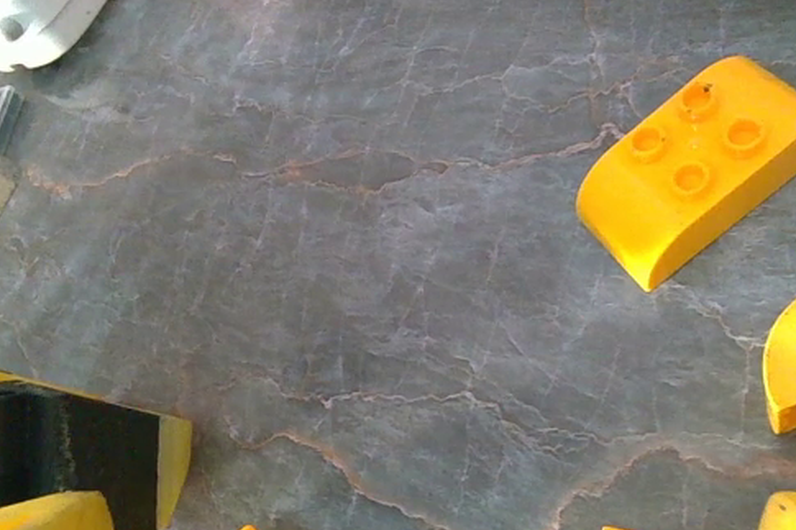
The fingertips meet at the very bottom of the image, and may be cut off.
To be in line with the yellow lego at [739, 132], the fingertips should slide 7.4 cm to the right.
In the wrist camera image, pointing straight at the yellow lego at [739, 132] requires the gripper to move up.
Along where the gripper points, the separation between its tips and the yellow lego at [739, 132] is 8.8 cm.
